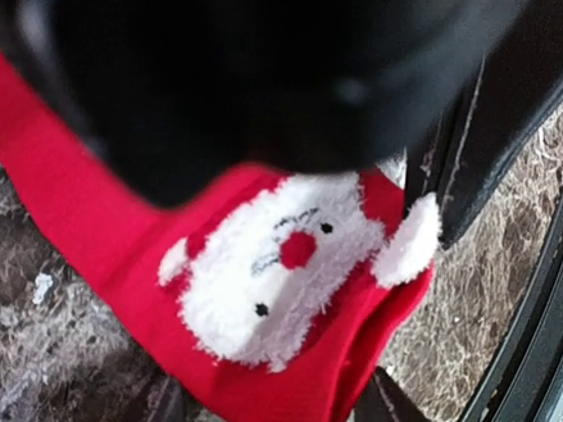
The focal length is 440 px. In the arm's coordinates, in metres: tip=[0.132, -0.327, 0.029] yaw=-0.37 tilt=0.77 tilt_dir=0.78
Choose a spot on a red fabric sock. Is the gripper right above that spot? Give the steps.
Red fabric sock: pixel (266, 295)
Spot straight below the gripper: (269, 386)
Gap right in the picture ~ 0.004 m
Gap up in the picture ~ 0.021 m
Picture right, in the arm's axes = (cos(yaw), sin(yaw)) = (cos(-0.37), sin(-0.37)) = (0.932, -0.362)
Picture up, in the arm's axes = (-sin(yaw), cos(yaw)) = (0.362, 0.932)
Move = gap right * picture right + gap up * picture up = 0.004 * (0.932, -0.362) + 0.021 * (0.362, 0.932) = (0.011, 0.018) m
Goal = tip + move = (0.132, -0.327) + (0.011, 0.018) = (0.143, -0.309) m
Length of the move = sqrt(0.011**2 + 0.018**2) = 0.021 m
Lined up (within 0.02 m)? 0.021 >= 0.02, so no
